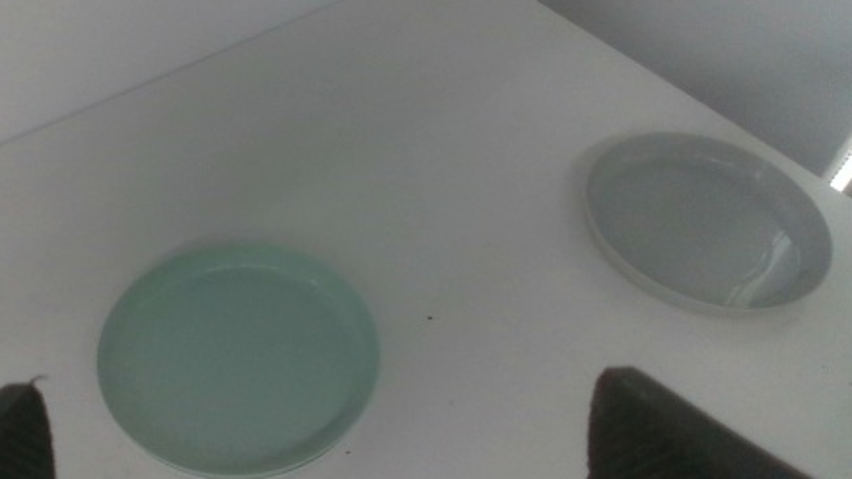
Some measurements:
Q1. how wide the mint green bowl near column 238, row 349 is? (Unit: inches) Round it.
A1. 7 inches

